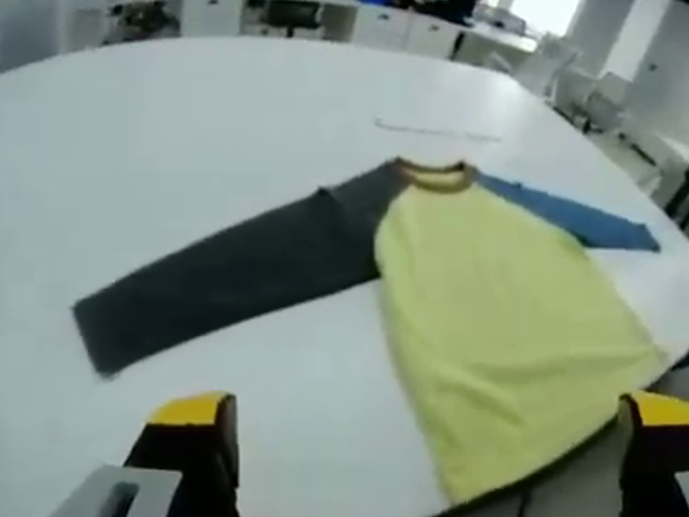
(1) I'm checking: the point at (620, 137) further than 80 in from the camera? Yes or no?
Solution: Yes
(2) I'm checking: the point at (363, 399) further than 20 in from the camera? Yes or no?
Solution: No
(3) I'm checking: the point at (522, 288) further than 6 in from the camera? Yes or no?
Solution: Yes
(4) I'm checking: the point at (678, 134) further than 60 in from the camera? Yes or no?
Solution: Yes
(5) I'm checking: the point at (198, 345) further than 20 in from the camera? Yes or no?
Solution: No
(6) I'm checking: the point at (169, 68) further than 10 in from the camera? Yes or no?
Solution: Yes
